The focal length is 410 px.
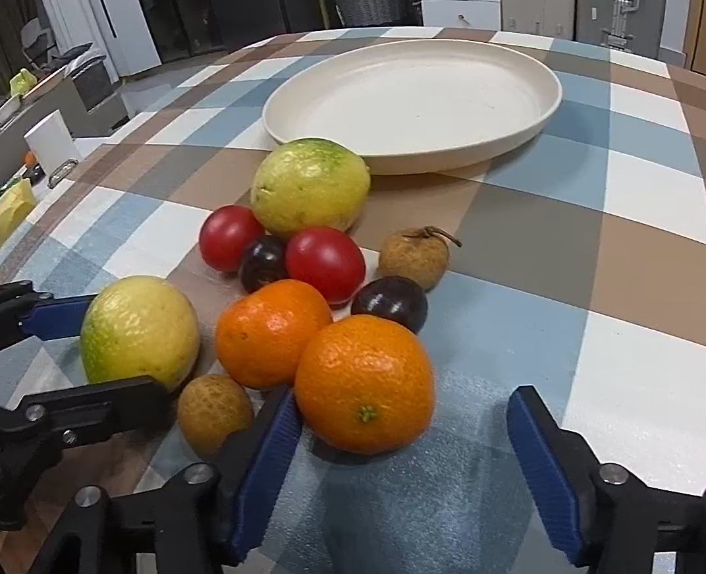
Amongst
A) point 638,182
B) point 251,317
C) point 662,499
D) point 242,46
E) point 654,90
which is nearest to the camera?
point 662,499

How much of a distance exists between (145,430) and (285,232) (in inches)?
4.04

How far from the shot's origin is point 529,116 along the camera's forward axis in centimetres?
22.5

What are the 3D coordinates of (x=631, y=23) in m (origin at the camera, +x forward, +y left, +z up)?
(0.973, -0.973, 0.988)

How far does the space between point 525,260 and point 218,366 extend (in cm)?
13.6

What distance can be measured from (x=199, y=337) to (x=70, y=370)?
0.335 feet

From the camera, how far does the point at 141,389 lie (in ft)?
0.397

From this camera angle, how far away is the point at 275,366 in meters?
0.121

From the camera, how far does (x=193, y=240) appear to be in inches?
8.64

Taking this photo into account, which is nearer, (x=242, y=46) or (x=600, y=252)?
(x=600, y=252)

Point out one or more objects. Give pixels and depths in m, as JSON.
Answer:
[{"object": "empty cream plate", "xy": [417, 100], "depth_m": 0.267}]

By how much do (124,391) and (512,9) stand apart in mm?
1736

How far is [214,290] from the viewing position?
0.188 m

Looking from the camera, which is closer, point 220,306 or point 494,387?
point 494,387

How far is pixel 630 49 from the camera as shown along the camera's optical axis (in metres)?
1.055

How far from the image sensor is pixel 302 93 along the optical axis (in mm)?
286

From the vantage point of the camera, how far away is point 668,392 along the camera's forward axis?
10.8cm

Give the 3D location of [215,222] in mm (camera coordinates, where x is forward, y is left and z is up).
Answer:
(177, 63, 29)
